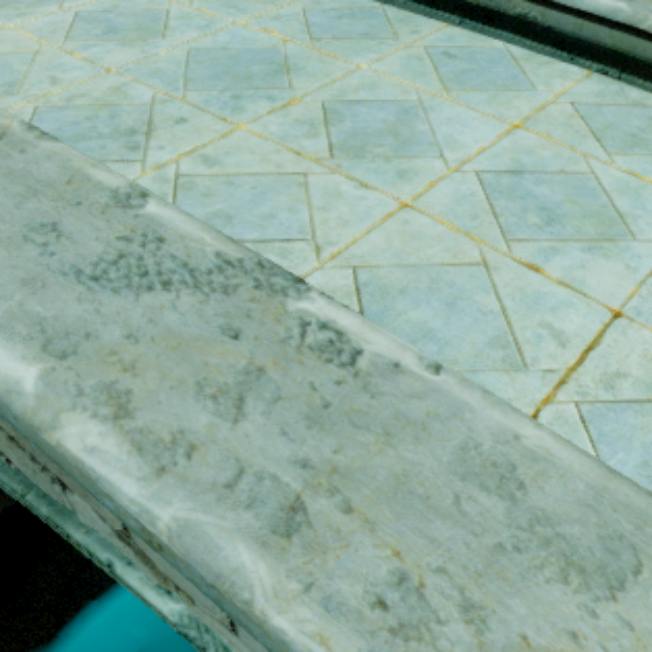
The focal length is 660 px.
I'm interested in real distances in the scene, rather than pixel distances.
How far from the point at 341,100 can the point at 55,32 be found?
1.77 meters

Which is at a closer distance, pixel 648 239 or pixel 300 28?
pixel 648 239

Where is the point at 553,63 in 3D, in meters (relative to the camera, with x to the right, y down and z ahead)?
(1.22, -1.38, 3.55)

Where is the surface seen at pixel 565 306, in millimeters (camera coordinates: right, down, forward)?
(827, -63, 2207)

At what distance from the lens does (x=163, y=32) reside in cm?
394

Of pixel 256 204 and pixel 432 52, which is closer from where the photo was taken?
pixel 256 204

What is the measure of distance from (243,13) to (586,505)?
3690 mm

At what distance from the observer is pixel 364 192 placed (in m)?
2.69

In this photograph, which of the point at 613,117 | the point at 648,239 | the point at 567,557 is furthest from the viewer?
the point at 613,117

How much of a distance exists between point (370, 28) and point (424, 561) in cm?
343

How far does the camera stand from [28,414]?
1525 millimetres

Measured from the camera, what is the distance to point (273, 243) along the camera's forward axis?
2462mm

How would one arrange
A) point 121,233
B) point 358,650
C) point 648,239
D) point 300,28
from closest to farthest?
1. point 358,650
2. point 121,233
3. point 648,239
4. point 300,28

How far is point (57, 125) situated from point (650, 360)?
264cm

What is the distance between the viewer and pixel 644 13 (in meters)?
3.16

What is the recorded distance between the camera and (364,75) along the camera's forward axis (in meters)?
3.46

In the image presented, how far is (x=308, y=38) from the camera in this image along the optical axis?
3.82 m

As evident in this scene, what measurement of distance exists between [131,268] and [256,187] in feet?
3.28

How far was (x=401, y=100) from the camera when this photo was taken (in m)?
3.26

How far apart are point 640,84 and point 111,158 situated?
2.56 metres

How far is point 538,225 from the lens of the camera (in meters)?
2.53

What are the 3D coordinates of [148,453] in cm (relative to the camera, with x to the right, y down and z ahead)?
(-36, 27, 141)

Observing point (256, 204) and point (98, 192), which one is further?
point (256, 204)
